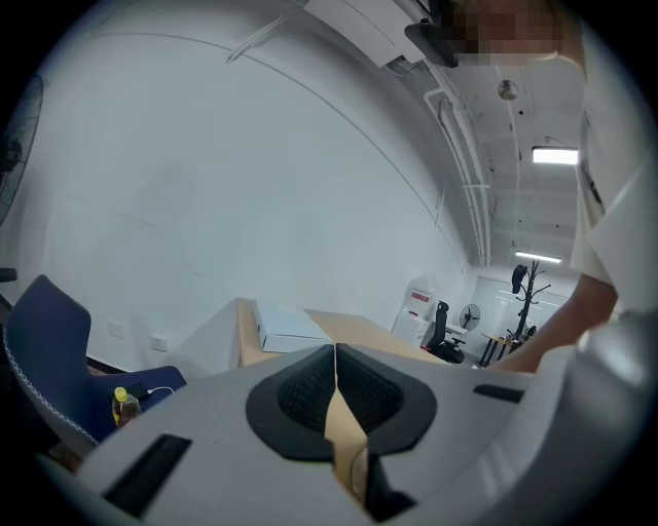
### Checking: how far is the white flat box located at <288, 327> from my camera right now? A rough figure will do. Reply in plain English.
Along the camera's viewing axis, the white flat box located at <288, 327> is 19 in out.

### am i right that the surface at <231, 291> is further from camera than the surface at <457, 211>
No

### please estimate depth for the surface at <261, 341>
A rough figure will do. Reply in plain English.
The surface at <261, 341> appears at a camera distance of 17 in.

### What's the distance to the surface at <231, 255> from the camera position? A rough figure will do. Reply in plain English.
Along the camera's viewing axis, the surface at <231, 255> is 28 in out.

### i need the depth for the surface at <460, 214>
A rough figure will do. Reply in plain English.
The surface at <460, 214> sits 96 in from the camera.

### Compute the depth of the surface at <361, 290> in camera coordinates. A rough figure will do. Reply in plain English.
In camera coordinates, the surface at <361, 290> has a depth of 49 in.

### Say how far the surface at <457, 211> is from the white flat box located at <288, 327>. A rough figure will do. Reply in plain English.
Measured point to point, the surface at <457, 211> and the white flat box located at <288, 327> are 128 in apart.

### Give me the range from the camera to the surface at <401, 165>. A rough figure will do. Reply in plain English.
The range from the camera to the surface at <401, 165> is 51 in.

